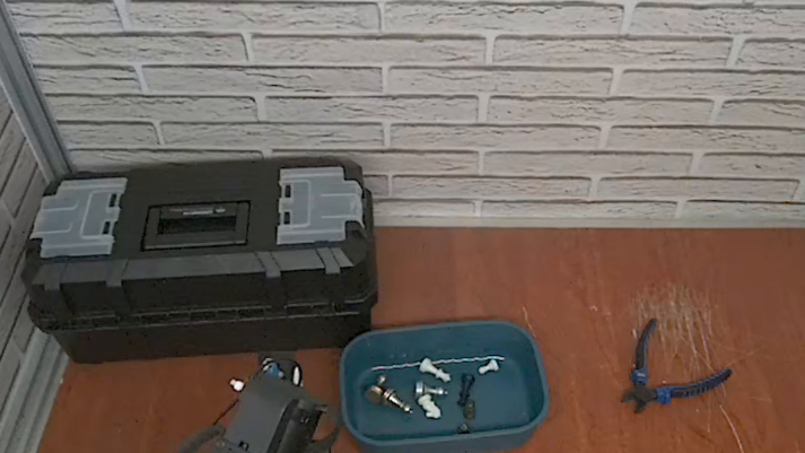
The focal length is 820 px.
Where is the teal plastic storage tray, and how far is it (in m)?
(413, 392), 1.024 m
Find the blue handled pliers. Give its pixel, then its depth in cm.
(640, 393), 103.2 cm
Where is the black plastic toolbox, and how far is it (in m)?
(173, 261), 0.941 m
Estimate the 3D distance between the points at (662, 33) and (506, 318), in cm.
41.7
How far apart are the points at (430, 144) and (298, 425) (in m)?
0.63
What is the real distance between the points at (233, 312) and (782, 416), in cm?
69.3
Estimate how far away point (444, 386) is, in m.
1.03
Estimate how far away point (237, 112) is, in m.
1.12
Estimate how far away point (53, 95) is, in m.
1.10
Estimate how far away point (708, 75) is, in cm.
107.7
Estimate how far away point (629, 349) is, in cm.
108.8
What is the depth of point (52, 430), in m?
1.02
